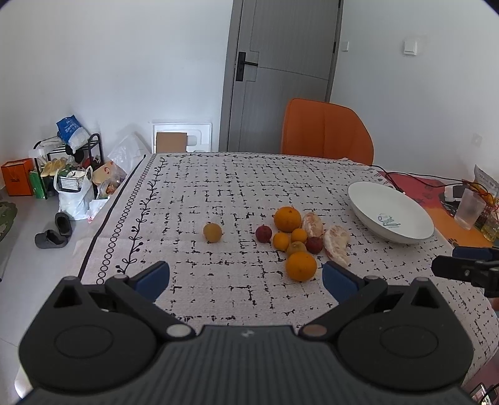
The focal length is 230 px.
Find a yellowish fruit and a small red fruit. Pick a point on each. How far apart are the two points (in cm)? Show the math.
Yellowish fruit: pixel (212, 231), depth ≈ 31.5 cm
Small red fruit: pixel (264, 232), depth ≈ 32.8 cm
Offset in the image plane ≈ 7.2 cm
Depth offset = 32.8 - 31.5 = 1.3 cm
Straight-line distance = √(offset in the image plane² + depth offset²) = √(7.2² + 1.3²) = 7.3 cm
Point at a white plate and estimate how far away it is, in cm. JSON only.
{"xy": [387, 211], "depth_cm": 44.1}
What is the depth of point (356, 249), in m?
0.338
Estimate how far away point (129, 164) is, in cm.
149.3
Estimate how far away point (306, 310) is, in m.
0.239
